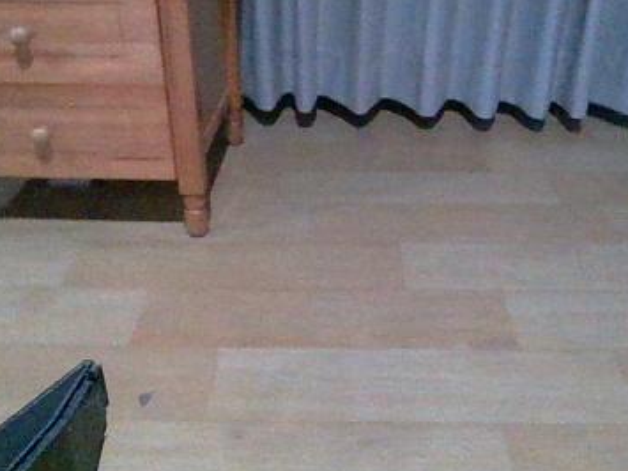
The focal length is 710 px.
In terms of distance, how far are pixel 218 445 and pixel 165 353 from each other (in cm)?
17.7

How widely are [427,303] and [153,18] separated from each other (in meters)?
0.54

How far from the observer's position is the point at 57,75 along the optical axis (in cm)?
98.7

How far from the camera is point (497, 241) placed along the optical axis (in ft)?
3.74

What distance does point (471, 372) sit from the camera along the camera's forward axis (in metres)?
0.87

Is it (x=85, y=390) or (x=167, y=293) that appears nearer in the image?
(x=85, y=390)

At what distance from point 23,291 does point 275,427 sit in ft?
1.51

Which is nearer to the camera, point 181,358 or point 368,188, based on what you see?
point 181,358

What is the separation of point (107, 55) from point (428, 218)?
578mm

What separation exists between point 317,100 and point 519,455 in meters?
0.99

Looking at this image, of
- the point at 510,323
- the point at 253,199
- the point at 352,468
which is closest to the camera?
the point at 352,468

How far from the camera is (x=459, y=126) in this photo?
5.034ft

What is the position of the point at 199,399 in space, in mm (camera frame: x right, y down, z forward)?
(-136, 194, 838)

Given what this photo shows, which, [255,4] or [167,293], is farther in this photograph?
[255,4]

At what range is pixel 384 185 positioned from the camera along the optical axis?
130.5 cm

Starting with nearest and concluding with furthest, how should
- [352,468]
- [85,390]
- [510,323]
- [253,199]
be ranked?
[85,390] → [352,468] → [510,323] → [253,199]

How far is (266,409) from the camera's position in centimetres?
82.3

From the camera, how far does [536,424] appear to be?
2.619 ft

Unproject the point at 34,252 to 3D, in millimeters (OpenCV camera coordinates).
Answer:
(-439, 26, 1116)

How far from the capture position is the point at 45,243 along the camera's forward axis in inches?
44.95

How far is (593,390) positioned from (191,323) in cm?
52.3

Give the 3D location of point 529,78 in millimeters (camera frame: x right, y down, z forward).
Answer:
(440, -319, 1422)

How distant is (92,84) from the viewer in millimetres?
989
